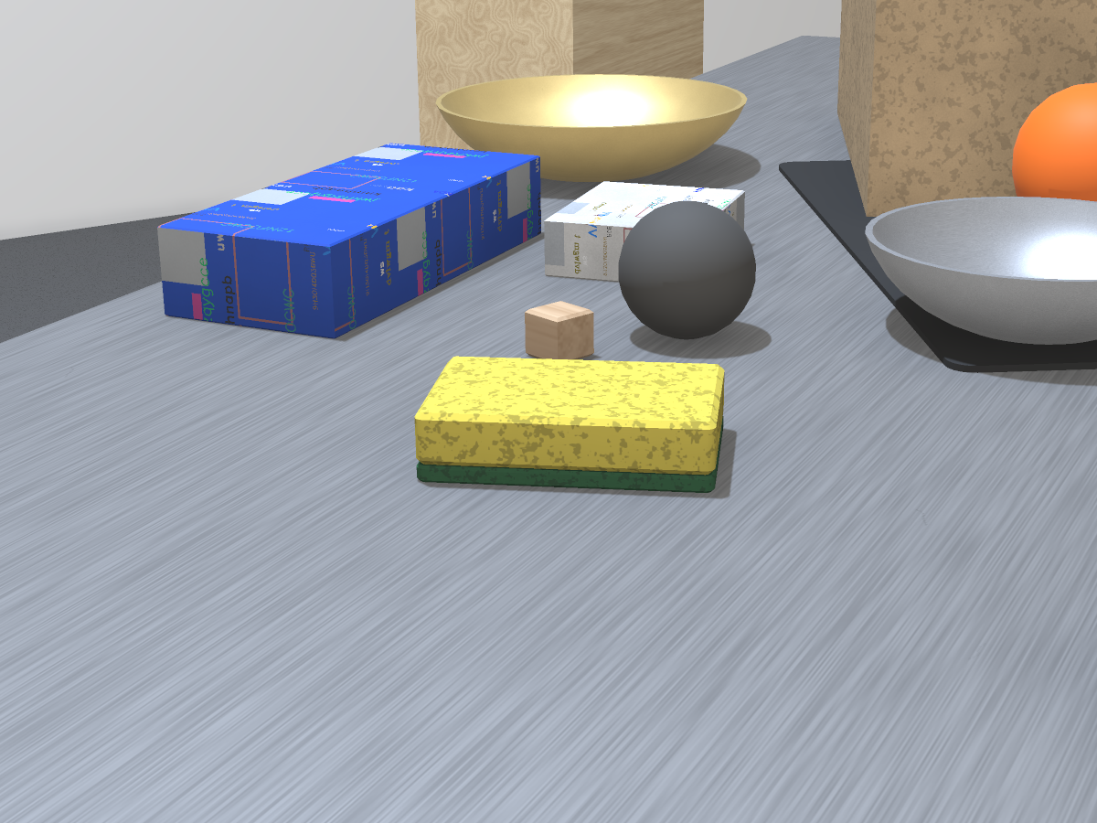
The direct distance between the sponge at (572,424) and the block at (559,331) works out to 5 in.
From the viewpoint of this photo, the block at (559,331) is 28 in away.
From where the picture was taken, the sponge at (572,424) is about 23 in away.
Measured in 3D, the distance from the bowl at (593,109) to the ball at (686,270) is 17 in.
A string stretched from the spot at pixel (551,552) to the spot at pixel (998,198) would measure 14 in.
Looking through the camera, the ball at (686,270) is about 28 in away.
